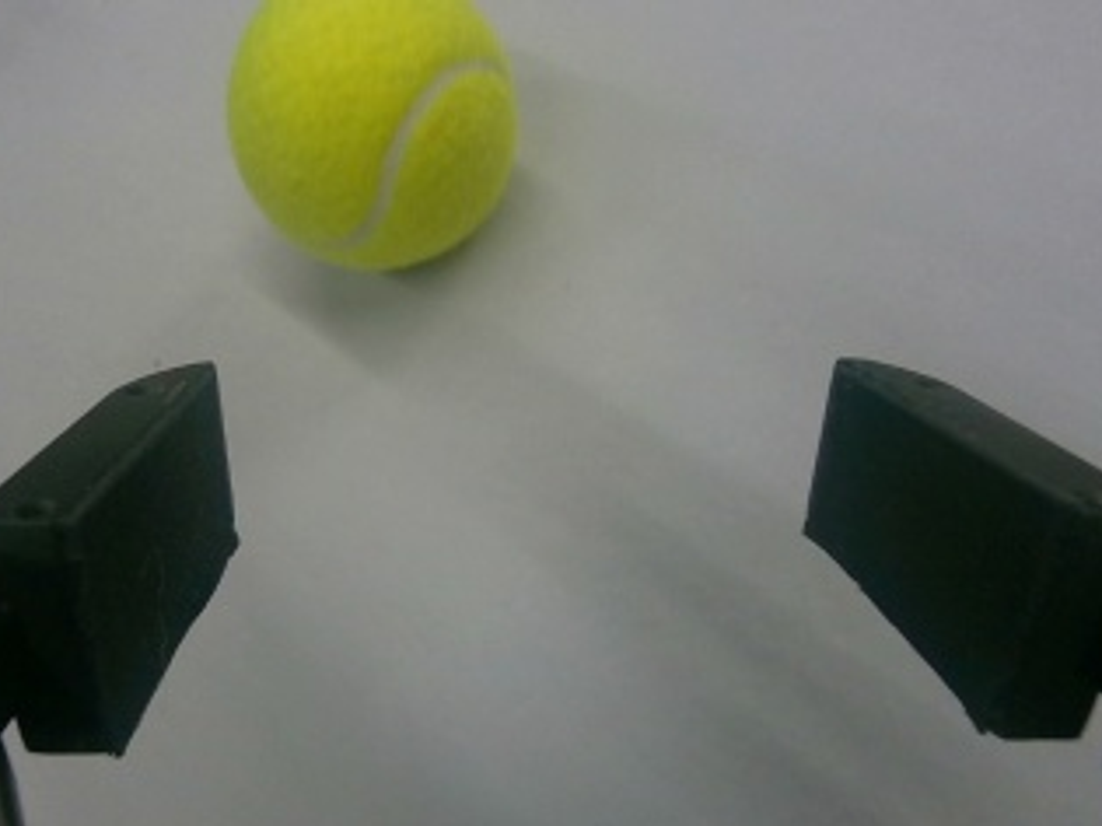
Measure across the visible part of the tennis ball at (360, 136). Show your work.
Physical size ≈ 6.1 cm
Edges: (229, 136), (516, 136)
Size in the image = 516 - 229 = 287 px
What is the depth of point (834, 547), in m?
0.096
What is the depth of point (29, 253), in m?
0.241
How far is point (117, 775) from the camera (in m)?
0.160
